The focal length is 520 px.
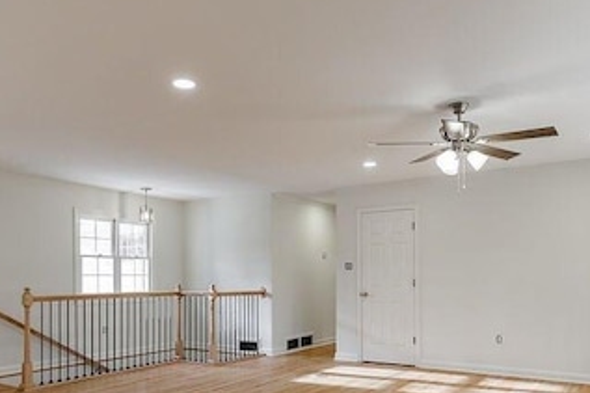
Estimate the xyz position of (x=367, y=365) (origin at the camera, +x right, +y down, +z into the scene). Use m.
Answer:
(1.05, 2.46, 7.28)

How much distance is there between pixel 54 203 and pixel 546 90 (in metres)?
6.40

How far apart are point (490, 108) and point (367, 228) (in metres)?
3.68

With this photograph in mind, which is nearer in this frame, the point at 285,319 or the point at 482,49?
the point at 482,49

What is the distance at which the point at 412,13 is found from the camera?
292 cm

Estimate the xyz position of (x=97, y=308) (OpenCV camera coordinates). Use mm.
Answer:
(-2999, 1723, 7817)

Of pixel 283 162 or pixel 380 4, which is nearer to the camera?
pixel 380 4

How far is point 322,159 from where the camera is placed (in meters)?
6.22

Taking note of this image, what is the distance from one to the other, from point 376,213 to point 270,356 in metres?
2.84

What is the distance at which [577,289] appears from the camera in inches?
242

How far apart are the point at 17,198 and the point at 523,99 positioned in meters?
6.22

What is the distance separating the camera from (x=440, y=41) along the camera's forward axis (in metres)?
3.24

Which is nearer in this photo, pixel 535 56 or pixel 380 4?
pixel 380 4

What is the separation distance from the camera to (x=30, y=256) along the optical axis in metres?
7.11

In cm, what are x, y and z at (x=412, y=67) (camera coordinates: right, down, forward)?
(77, -81, 360)

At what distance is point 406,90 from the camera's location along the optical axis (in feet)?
13.1

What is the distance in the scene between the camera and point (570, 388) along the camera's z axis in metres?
5.68

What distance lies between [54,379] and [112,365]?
1.10 metres

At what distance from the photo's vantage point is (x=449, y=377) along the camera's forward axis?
637 centimetres

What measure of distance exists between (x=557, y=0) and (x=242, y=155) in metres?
3.78

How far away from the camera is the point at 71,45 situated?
10.8ft

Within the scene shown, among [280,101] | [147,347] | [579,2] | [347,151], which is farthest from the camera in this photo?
[147,347]

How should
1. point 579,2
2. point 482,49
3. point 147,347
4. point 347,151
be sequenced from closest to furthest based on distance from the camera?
1. point 579,2
2. point 482,49
3. point 347,151
4. point 147,347
